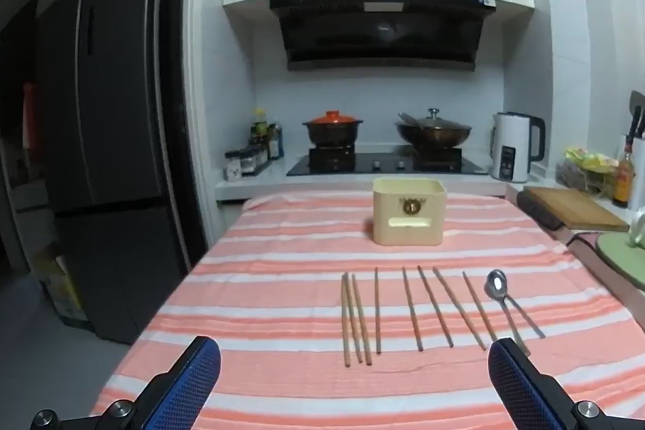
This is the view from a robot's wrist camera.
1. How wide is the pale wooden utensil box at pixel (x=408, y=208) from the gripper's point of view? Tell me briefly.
I'd say 15.0 centimeters.
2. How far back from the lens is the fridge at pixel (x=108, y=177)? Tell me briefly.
It's 93.0 centimeters away.
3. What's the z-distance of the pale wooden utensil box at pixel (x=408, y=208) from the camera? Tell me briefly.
Somewhere near 65.2 centimeters.
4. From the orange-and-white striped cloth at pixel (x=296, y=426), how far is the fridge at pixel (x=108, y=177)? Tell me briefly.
About 115.9 centimeters apart.
